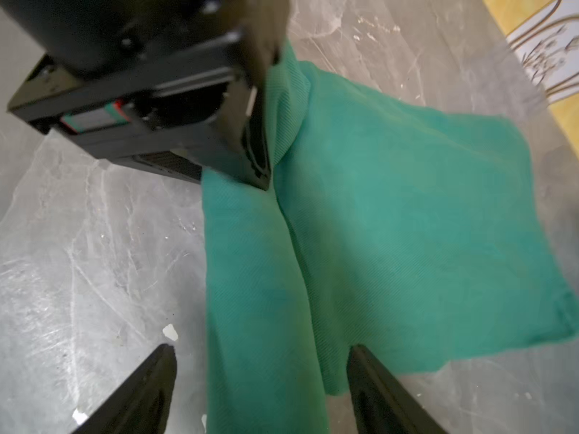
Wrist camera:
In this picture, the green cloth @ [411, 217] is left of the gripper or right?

To grasp the green cloth @ [411, 217], the jaws have to slide right.

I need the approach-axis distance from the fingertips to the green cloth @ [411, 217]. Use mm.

Along the gripper's pointing direction, the green cloth @ [411, 217] lies ahead of the fingertips by 112 millimetres.

